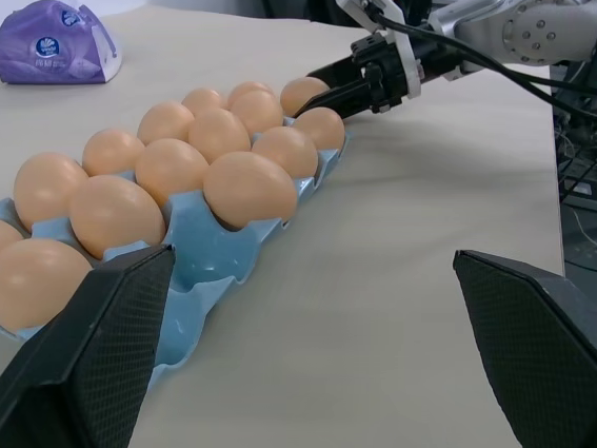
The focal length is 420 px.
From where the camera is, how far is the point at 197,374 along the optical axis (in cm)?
18.1

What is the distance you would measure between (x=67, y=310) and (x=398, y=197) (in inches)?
9.85

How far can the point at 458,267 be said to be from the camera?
10.2 centimetres

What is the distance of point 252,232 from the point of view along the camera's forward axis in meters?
0.20

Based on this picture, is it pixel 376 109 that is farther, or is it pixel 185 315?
pixel 376 109

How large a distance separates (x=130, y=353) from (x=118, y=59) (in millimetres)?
515

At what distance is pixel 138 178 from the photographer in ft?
0.70

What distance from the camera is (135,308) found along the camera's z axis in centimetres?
7.5

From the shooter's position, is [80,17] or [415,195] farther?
[80,17]

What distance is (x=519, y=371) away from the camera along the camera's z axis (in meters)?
0.08

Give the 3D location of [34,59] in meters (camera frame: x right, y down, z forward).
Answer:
(-0.286, -0.178, 0.441)

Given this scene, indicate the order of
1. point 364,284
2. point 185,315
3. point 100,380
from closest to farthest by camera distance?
1. point 100,380
2. point 185,315
3. point 364,284

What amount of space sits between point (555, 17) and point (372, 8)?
126 mm

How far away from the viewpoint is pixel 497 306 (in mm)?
84

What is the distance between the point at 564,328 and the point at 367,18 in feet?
1.04

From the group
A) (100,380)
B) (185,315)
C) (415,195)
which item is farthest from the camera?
(415,195)

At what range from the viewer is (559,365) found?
0.07 meters

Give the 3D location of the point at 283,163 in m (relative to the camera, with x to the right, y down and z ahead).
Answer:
(-0.008, -0.033, 0.227)

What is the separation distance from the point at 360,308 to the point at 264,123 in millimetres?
139

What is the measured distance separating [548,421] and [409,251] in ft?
0.59

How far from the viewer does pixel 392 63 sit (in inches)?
12.49

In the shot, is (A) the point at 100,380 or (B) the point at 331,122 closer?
(A) the point at 100,380

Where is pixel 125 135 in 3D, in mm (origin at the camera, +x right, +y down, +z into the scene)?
(-99, -51, 235)
